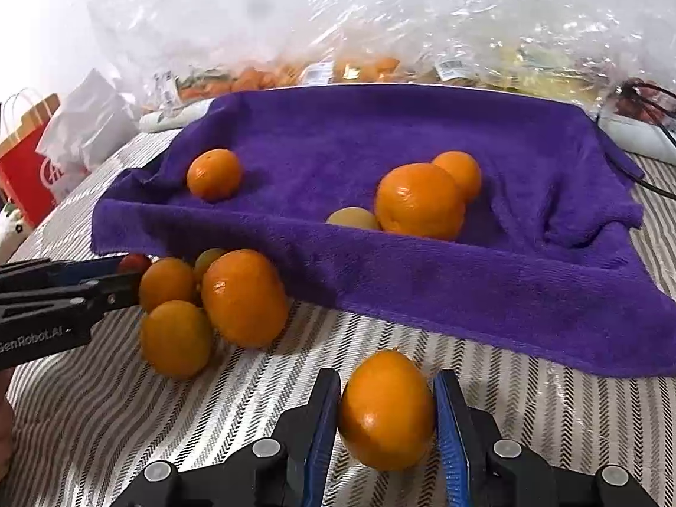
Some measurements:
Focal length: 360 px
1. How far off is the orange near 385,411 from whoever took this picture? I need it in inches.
about 3.8 in
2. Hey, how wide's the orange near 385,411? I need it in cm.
about 2.8 cm
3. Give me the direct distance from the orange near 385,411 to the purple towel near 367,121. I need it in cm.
about 27.0 cm
